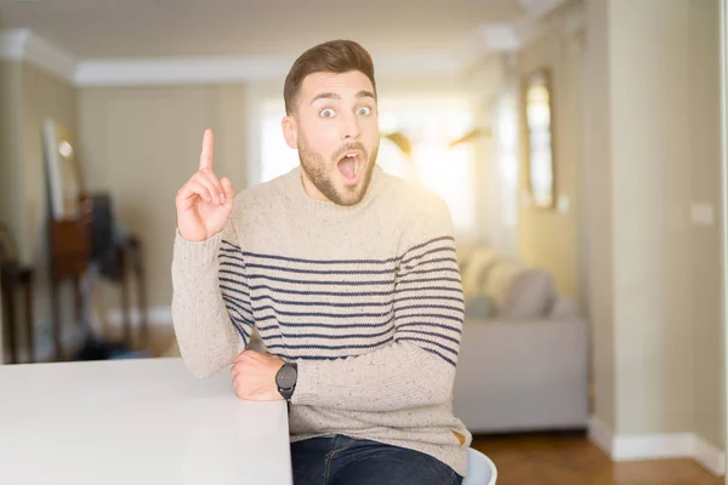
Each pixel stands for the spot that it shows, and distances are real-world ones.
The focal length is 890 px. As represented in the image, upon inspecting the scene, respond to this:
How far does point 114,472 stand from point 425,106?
282 inches

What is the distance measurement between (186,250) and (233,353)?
24cm

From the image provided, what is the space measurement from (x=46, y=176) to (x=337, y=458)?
19.5 feet

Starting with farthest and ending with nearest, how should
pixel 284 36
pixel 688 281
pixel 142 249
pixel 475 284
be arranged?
pixel 142 249, pixel 284 36, pixel 475 284, pixel 688 281

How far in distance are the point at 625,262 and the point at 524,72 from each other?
9.34ft

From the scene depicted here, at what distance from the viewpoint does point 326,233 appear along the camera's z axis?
5.31ft

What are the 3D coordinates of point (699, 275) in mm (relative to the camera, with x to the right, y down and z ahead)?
(1347, 134, 3562)

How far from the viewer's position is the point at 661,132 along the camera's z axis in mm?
3627

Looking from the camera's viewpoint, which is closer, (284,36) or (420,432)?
(420,432)

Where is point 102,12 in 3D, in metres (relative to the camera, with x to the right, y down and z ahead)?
(-1.64, -1.44, 5.55)

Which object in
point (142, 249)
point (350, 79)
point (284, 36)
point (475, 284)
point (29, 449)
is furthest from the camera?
point (142, 249)

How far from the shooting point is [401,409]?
1.57 metres

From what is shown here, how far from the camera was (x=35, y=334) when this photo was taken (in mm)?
6672

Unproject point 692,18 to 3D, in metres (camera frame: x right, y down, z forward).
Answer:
(1.32, -0.90, 3.57)

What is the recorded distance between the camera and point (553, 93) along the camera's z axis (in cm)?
550

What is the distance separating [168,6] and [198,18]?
44 centimetres

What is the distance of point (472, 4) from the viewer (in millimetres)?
5480

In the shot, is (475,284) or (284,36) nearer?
(475,284)

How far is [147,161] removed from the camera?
8109 millimetres

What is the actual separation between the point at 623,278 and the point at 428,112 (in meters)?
4.62

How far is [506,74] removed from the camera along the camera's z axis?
6.37m

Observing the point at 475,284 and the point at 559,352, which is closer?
the point at 559,352

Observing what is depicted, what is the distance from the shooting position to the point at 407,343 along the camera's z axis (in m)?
1.53
